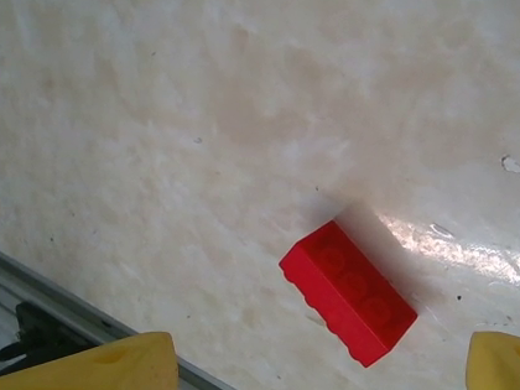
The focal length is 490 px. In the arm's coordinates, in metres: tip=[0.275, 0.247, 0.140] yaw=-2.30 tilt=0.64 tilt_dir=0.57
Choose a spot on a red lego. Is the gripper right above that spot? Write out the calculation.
Red lego: at (338, 281)
Going straight down, the gripper lands at: (507, 183)
Error right in the image: about -0.063 m
Error up in the image: about -0.051 m
Image right, in the arm's axes = (cos(yaw), sin(yaw)) = (cos(-2.30), sin(-2.30)) = (-0.666, -0.746)
Image up, in the arm's axes = (-sin(yaw), cos(yaw)) = (0.746, -0.666)
Move = error right * image right + error up * image up = -0.063 * (-0.666, -0.746) + (-0.051) * (0.746, -0.666) = (0.004, 0.081) m
Target = tip + move = (0.275, 0.247) + (0.004, 0.081) = (0.279, 0.328) m
Distance to move = sqrt(0.004^2 + 0.081^2) = 0.081 m
Lined up (within 0.02 m)? 0.081 >= 0.02, so no
